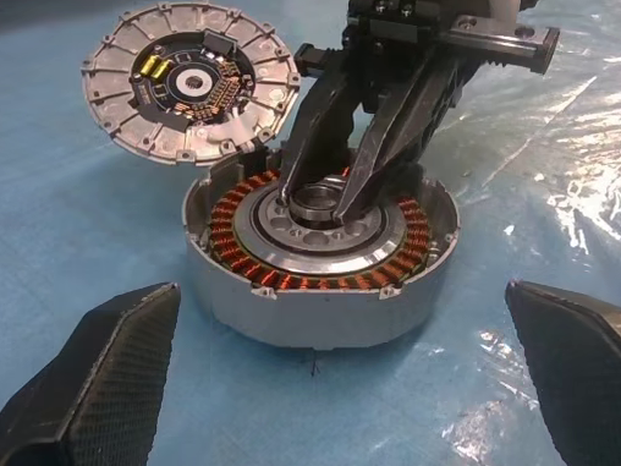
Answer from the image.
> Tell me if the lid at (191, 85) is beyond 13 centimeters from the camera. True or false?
True.
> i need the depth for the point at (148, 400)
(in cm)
Its depth is about 8.3 centimeters.
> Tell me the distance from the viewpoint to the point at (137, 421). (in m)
About 0.078 meters.
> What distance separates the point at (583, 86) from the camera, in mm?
Approximately 363 millimeters.
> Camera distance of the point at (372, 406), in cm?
Around 14.7 centimeters.
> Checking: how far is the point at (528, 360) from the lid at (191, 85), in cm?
Around 17.7 centimeters.
